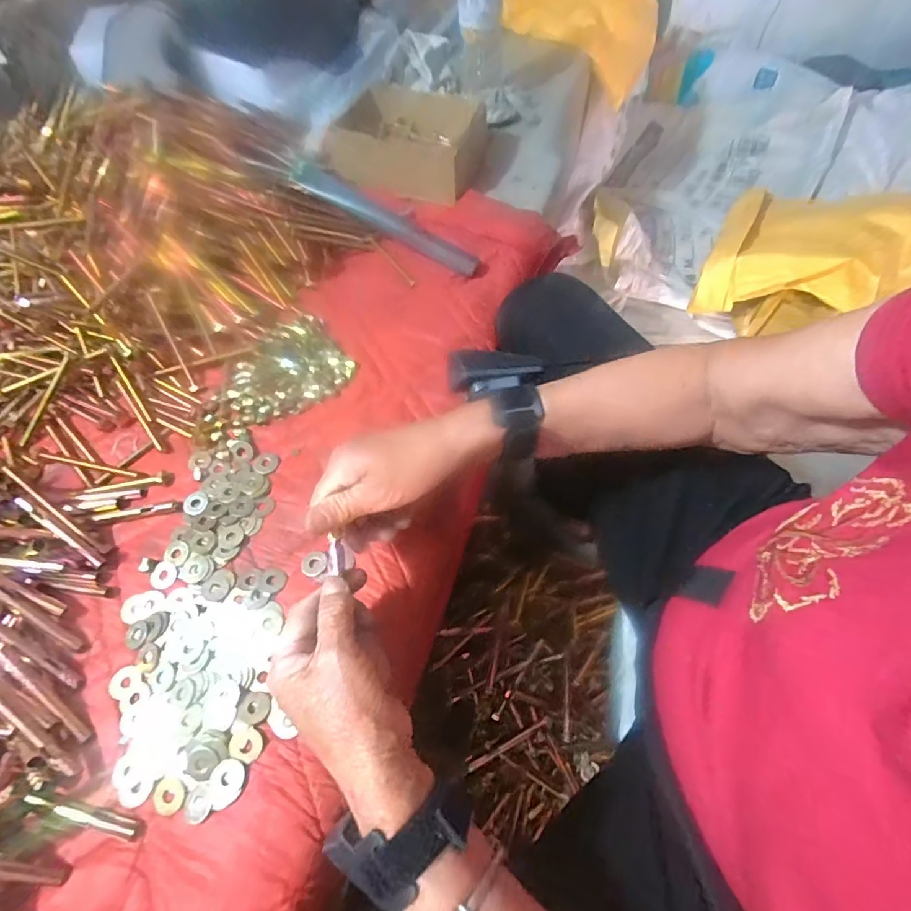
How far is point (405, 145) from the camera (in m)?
0.65
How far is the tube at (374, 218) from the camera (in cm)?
57.2
